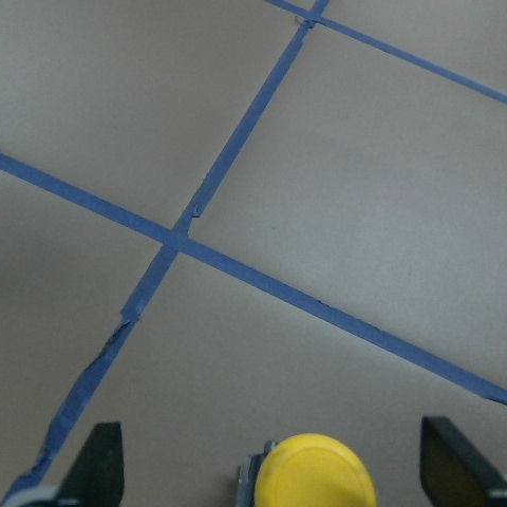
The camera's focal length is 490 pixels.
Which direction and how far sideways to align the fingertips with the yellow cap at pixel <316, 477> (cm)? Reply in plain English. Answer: The arm's lateral step to align the jaws with the yellow cap at pixel <316, 477> is 1.4 cm to the right.
